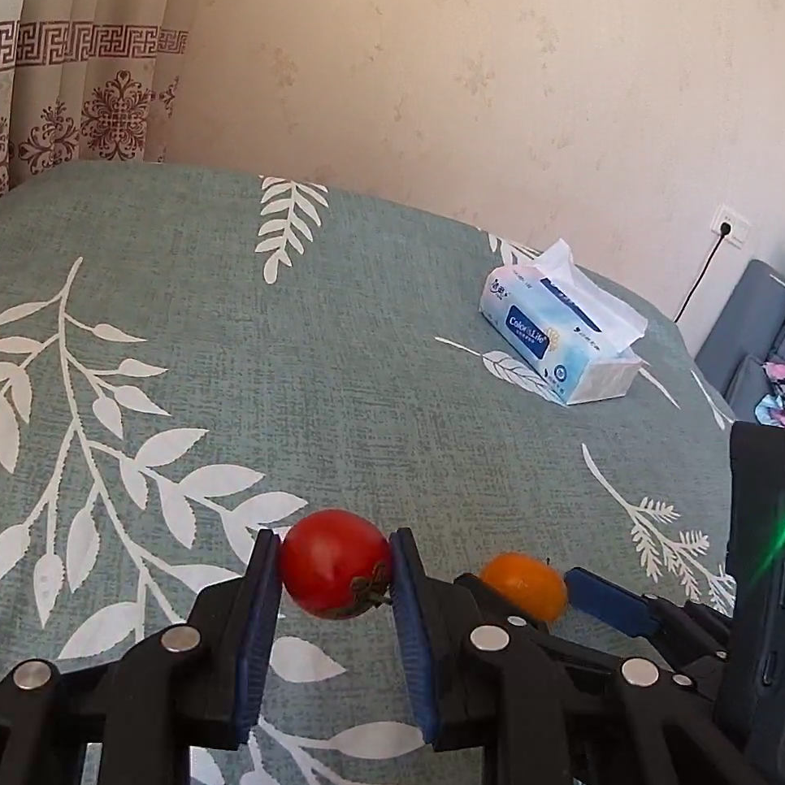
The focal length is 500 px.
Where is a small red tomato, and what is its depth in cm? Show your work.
Pixel: (337, 563)
Endpoints: (335, 509), (335, 618)
Apparent size = 618 - 509 = 109 px
Actual size ~ 2.6 cm
Depth = focal length * actual size / apparent size = 500 * 2.6 / 109 = 11.9 cm
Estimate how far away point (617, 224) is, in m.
1.14
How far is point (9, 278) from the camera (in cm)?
28.1
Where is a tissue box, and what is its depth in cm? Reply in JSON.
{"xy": [544, 325], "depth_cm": 35.5}
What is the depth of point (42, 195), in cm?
37.1
